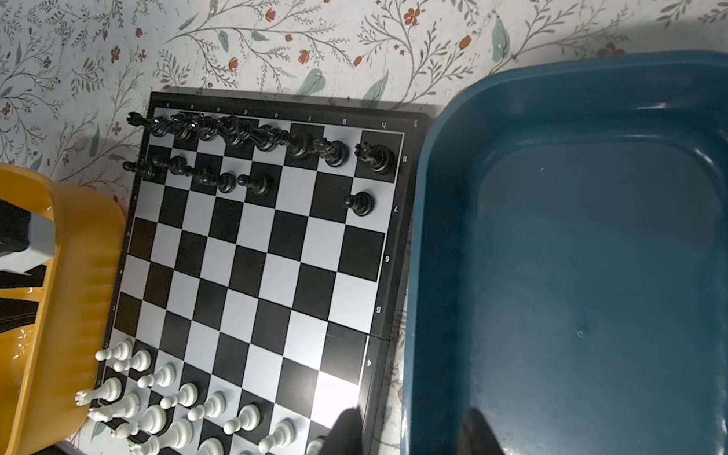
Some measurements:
What's the camera-distance offset of the board at (262, 262) beyond the teal tray at (626, 291), in inches? A rough figure will do. Just the number. 4
How far is pixel (127, 259) from me, looking through this camera, in inches? A rough figure will do. Just the number. 15
How far off is the teal tray at (626, 291) from the board at (262, 262), in inches? A rough figure will do. Just the number. 10
What is the distance between the camera and pixel (46, 29), in inches? A rough figure will do. Just the number. 20
